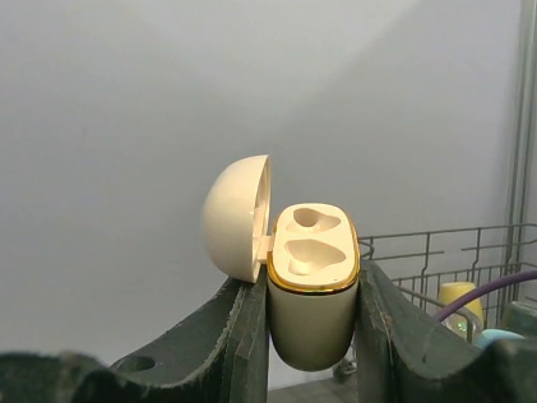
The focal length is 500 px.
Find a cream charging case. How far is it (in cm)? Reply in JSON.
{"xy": [311, 254], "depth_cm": 12.5}
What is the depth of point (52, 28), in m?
0.601
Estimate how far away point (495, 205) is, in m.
1.010
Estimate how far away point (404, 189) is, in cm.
89.2
